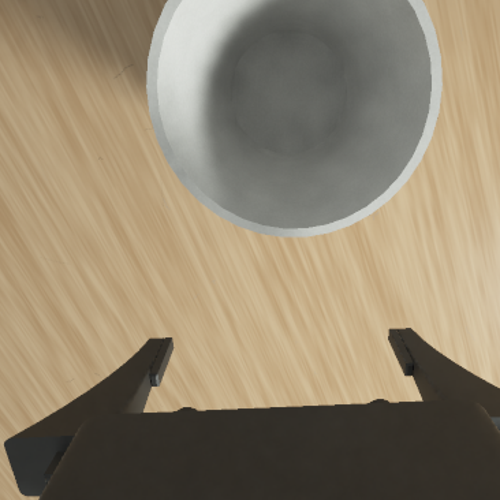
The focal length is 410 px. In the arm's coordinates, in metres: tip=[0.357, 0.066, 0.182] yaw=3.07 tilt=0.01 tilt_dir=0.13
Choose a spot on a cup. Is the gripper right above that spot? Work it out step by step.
Cup: at (294, 96)
Spot straight below the gripper: (280, 228)
Offset right in the image ≈ 0.008 m
Offset up in the image ≈ 0.066 m
Image right, in the arm's axes = (cos(yaw), sin(yaw)) = (cos(3.07), sin(3.07)) = (-0.997, 0.072)
Image up, in the arm's axes = (-sin(yaw), cos(yaw)) = (-0.072, -0.997)
Move = offset right × image right + offset up × image up = 0.008 × (-0.997, 0.072) + 0.066 × (-0.072, -0.997) = (-0.013, -0.065) m
Target = tip + move = (0.357, 0.066) + (-0.013, -0.065) = (0.344, 0.001) m
Distance to move = √((-0.013)² + (-0.065)²) = 0.066 m
Lined up (within 0.02 m)? 0.066 ≥ 0.02, so no
